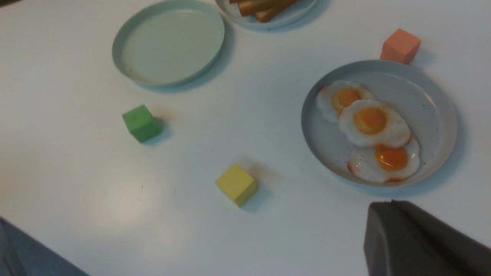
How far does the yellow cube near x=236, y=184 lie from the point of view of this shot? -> 41.0 centimeters
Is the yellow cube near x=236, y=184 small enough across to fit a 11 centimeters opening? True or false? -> true
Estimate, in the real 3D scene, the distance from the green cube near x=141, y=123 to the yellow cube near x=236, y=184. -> 16.6 centimeters
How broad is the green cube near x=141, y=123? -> 3.8 centimeters
